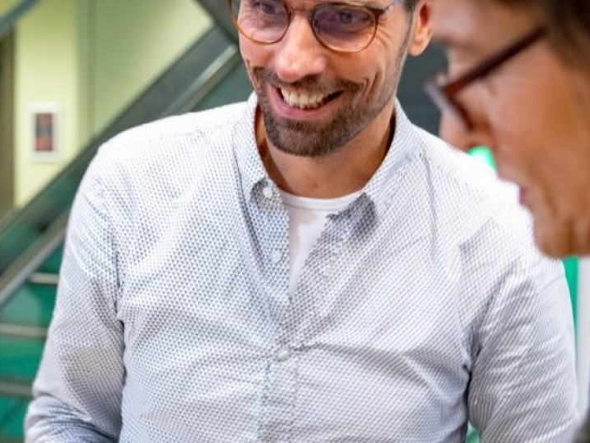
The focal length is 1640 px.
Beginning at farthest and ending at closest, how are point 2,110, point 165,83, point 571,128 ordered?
point 2,110 > point 165,83 > point 571,128

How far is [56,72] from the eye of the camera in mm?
8373

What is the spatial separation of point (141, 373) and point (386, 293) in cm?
27

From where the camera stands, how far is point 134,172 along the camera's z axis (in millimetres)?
1807

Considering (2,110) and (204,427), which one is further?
(2,110)

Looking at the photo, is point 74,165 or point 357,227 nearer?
point 357,227

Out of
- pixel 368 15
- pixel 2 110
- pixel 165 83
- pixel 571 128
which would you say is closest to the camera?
pixel 571 128

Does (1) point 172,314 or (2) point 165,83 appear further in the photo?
(2) point 165,83

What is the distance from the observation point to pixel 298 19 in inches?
65.4

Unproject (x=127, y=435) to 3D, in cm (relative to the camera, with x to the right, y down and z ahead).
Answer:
(-17, 22, 176)

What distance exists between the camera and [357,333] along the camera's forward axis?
1696 mm

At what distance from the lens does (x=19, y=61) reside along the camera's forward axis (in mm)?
8355

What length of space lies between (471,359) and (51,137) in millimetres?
7915

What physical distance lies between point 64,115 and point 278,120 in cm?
771

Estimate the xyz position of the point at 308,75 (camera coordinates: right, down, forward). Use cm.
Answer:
(1, -15, 167)

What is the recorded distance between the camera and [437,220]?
1773 mm

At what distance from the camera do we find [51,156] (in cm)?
909

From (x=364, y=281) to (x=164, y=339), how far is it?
0.70 ft

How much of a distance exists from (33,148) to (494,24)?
9.08 metres

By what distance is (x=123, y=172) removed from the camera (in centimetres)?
181

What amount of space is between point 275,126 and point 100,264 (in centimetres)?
24

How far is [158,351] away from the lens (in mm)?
1712

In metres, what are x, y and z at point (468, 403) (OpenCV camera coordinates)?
(0.18, 0.19, 1.75)
